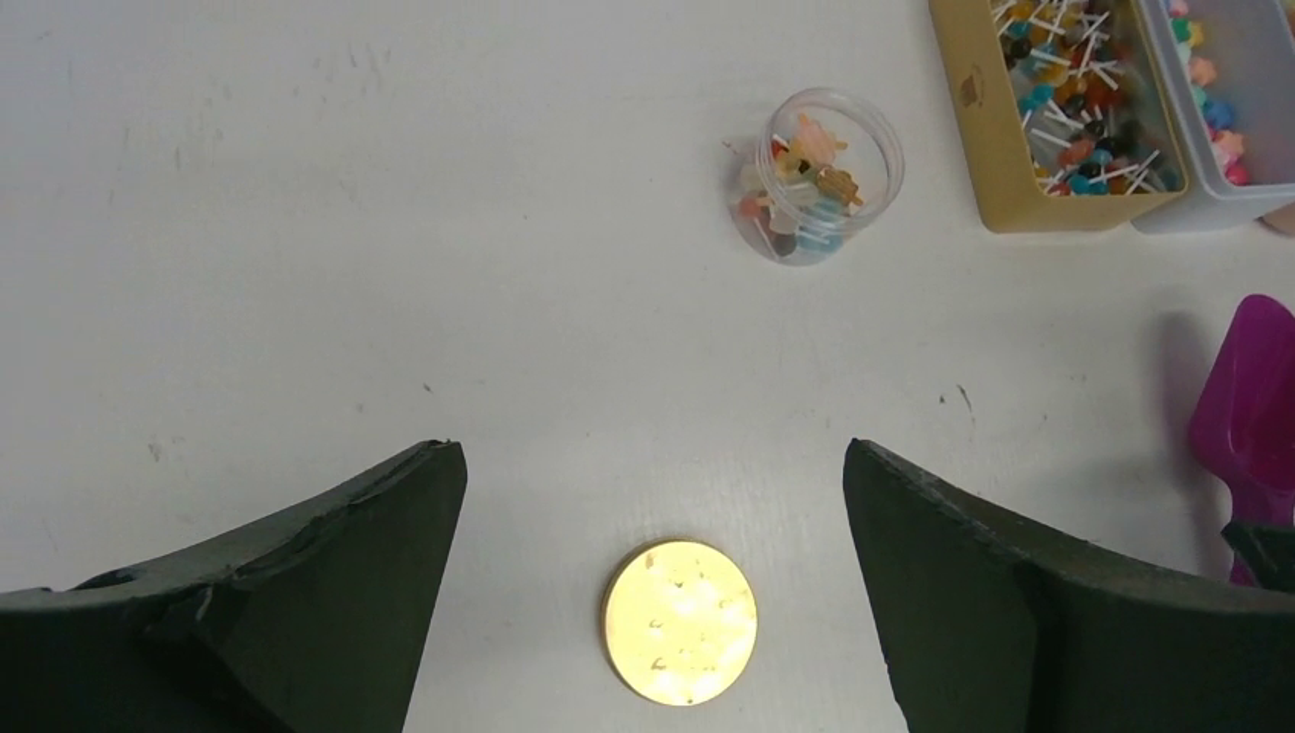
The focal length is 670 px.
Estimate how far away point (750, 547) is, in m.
0.367
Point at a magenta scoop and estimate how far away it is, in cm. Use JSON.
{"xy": [1243, 419], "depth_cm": 40.4}
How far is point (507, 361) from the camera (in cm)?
36.7
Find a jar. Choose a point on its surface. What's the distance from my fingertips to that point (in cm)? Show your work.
Where the fingertips would meet: pixel (649, 454), depth ≈ 14.9 cm
Jar: pixel (820, 171), depth ≈ 36.4 cm
Forward = object depth - fingertip depth = 36.4 - 14.9 = 21.5 cm
Right of the fingertips ≈ 9.2 cm
Down from the fingertips ≈ -12.9 cm
Straight-line distance = √(forward² + right² + down²) = √(21.5² + 9.2² + (-12.9)²) = 26.7 cm
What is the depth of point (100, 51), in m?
0.366
